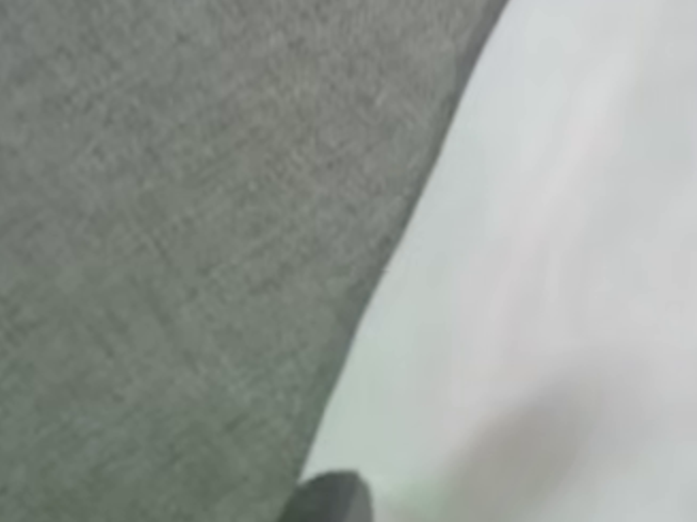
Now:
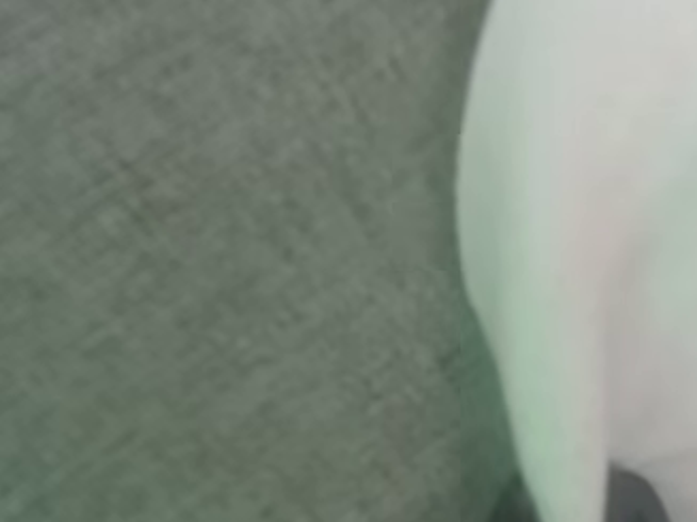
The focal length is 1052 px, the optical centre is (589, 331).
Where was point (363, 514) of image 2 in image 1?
[171, 521]
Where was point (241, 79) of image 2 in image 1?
[82, 239]
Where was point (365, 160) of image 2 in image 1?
[163, 284]
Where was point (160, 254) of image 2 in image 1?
[31, 353]
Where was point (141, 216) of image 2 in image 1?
[18, 330]
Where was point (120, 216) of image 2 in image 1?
[4, 330]
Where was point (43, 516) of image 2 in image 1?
out of view
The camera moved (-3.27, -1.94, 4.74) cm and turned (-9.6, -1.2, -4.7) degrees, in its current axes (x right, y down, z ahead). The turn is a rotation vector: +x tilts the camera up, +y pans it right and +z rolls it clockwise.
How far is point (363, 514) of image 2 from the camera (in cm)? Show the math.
In image 1: (171, 521)
Lens distortion: small
Corrected for the turn = (171, 521) rotated by (9.6, 1.2, 4.7) degrees = (195, 309)
Disparity in y = 309 - 514 = -205 px
Pixels from centre = 309 - 331 = -22 px
Depth = (focal length * move down - pixels from centre * move ahead) / disparity = (1052 * (-1.94) - (-22) * 4.74) / (-205) = (-2040.88 - (-104.28)) / (-205) = -1936.6 / (-205) = 9.4 cm
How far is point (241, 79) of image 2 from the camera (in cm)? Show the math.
In image 1: (82, 239)
Lens distortion: small
Corrected for the turn = (82, 239) rotated by (9.6, 1.2, 4.7) degrees = (110, 17)
Disparity in x = 110 - 241 = -131 px
Pixels from centre = 110 - 589 = -479 px
Depth = (focal length * move right - pixels from centre * move ahead) / disparity = (1052 * (-3.27) - (-479) * 4.74) / (-131) = (-3440.04 - (-2270.46)) / (-131) = -1169.58 / (-131) = 8.9 cm
